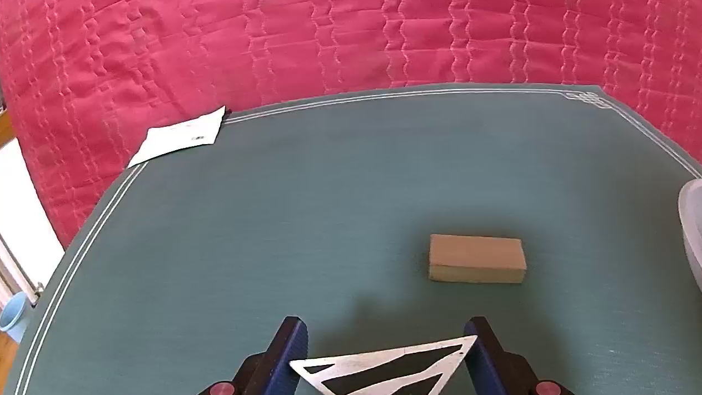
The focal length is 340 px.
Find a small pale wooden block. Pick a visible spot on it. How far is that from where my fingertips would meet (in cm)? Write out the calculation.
Where the fingertips would meet: at (386, 321), depth ≈ 13.1 cm
Small pale wooden block: at (495, 260), depth ≈ 20.0 cm
Forward = object depth - fingertip depth = 20.0 - 13.1 = 6.9 cm
Right of the fingertips ≈ 6.6 cm
Down from the fingertips ≈ -1.7 cm
Distance = √(forward² + right² + down²) = √(6.9² + 6.6² + (-1.7)²) = 9.7 cm
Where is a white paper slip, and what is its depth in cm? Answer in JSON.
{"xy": [162, 139], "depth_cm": 41.9}
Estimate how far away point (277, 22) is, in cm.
40.9
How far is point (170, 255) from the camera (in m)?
0.243
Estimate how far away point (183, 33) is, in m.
0.387
